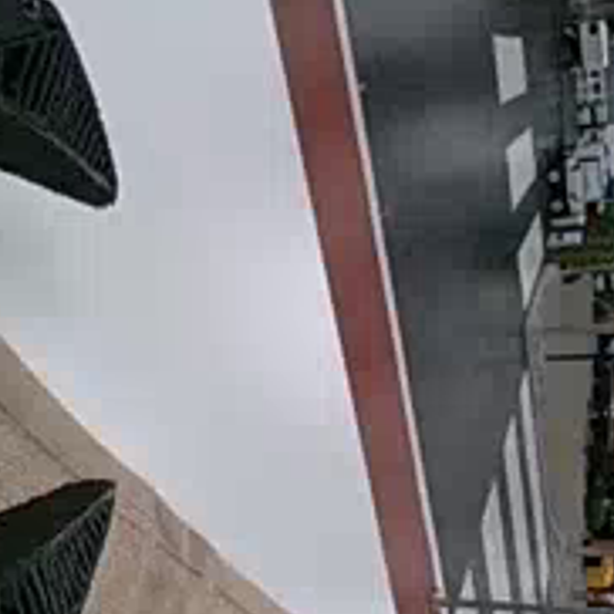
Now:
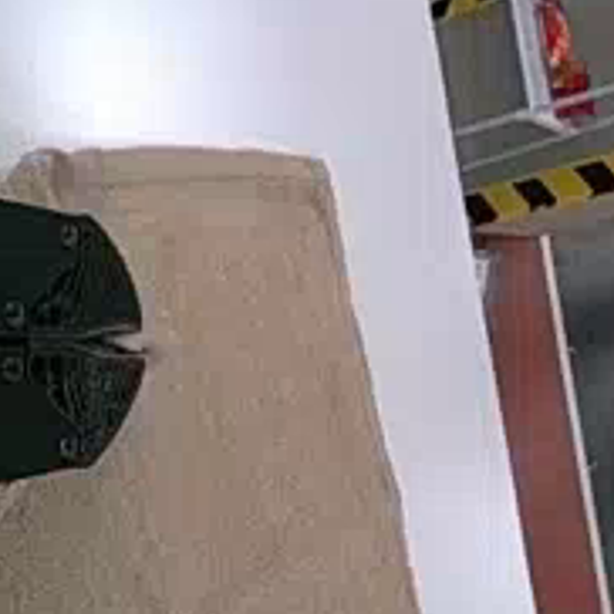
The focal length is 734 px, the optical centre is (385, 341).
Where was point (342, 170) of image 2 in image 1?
out of view
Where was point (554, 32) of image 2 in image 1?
out of view
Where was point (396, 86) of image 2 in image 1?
out of view
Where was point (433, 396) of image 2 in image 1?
out of view
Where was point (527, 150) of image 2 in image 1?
out of view
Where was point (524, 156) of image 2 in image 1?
out of view
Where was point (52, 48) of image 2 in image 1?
out of view
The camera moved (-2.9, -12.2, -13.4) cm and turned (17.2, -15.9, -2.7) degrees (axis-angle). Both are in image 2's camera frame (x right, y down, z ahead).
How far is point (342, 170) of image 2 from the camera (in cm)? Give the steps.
Match in image 1: out of view, so can't triangulate
Depth ≈ 43.5 cm
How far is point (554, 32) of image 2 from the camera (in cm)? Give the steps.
Match in image 1: out of view, so can't triangulate
Depth ≈ 182.7 cm
